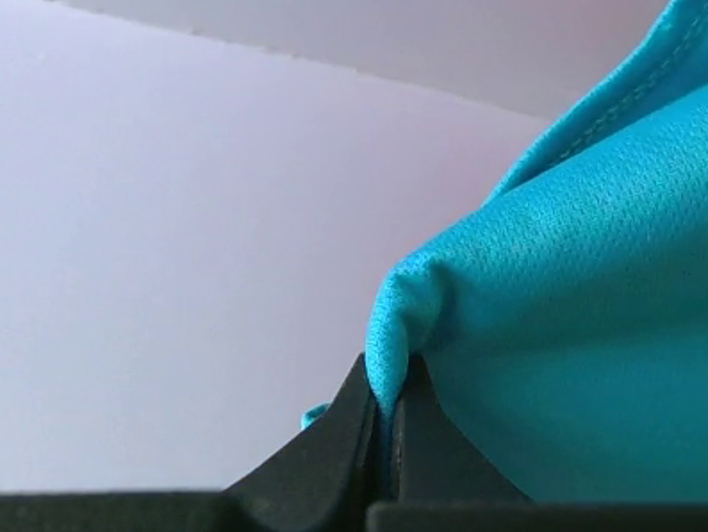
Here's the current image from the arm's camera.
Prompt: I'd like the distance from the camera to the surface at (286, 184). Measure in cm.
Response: roughly 51.5 centimeters

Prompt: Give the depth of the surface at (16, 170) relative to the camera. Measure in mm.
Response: roughly 456 millimeters

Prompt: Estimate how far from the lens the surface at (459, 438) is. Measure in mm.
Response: roughly 94 millimeters

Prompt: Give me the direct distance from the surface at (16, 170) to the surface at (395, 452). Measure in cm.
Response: roughly 43.1 centimeters

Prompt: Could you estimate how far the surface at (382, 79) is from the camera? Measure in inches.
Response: roughly 22.4 inches

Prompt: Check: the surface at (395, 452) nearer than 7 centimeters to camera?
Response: no

